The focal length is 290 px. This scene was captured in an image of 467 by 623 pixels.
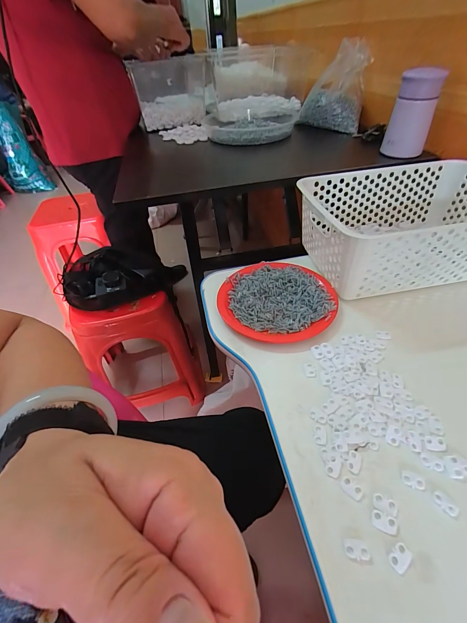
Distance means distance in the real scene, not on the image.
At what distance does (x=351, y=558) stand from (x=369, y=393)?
0.469 ft

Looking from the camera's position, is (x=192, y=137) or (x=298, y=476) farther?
(x=192, y=137)

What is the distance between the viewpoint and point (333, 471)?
257 millimetres

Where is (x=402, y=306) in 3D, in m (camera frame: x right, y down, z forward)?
(0.236, -0.007, 0.400)

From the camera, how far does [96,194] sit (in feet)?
2.85

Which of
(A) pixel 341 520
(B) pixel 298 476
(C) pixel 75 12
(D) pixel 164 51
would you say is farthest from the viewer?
(D) pixel 164 51

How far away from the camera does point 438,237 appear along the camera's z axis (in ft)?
1.12

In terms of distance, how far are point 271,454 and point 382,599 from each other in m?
0.22

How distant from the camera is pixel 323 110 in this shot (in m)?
0.66

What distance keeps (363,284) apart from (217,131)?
53.1 cm

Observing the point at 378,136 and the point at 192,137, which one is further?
the point at 192,137

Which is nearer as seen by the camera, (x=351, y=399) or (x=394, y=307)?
(x=351, y=399)

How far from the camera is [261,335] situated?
36.9 centimetres

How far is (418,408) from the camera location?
0.29m

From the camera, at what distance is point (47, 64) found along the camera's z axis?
637 millimetres

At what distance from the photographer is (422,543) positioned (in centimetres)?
21.8

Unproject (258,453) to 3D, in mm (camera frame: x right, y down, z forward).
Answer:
(37, 208, 421)

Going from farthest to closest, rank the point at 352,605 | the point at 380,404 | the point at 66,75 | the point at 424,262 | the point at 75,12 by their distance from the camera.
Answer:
the point at 66,75 > the point at 75,12 > the point at 424,262 > the point at 380,404 > the point at 352,605

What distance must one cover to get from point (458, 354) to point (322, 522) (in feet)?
0.81

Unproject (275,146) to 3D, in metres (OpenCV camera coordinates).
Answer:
(0.097, -0.379, 0.660)

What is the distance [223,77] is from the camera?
1.08m

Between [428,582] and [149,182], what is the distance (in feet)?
2.59

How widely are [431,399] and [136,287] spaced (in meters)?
0.67
